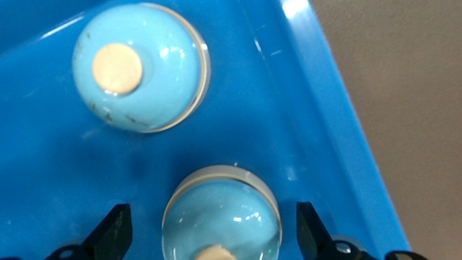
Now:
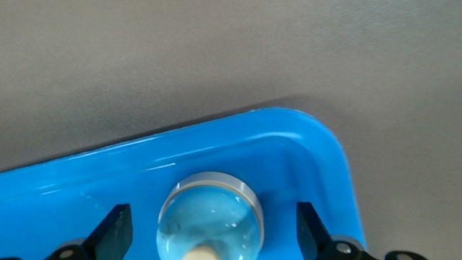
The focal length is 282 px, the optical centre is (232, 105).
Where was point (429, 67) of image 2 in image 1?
out of view
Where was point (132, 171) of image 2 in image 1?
[49, 29]
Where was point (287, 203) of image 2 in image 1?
[232, 30]
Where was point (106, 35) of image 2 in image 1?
out of view
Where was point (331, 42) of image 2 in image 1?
out of view
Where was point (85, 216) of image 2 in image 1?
[6, 100]
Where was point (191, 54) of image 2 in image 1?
out of view
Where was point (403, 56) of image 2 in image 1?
out of view
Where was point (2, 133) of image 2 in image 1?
out of view
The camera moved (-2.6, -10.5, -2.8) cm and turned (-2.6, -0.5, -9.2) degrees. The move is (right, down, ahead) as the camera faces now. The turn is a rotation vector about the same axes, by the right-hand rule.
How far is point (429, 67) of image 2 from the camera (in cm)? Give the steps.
Same point in image 1: out of view, so can't triangulate
Estimated depth: about 15.8 cm
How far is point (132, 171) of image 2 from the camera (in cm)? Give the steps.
Same point in image 1: (49, 29)
Lens distortion: small
With the camera's turn undone = (49, 29) rotated by (2.6, 0.5, 9.2) degrees = (65, -13)
Parallax in y = -13 - 171 = -184 px
Pixels from centre = -13 - 105 = -118 px
Depth = (focal length * move down - pixels from centre * move ahead) / parallax = (282 * (-10.5) - (-118) * (-2.8)) / (-184) = (-2961 - 330.4) / (-184) = -3291.4 / (-184) = 17.9 cm
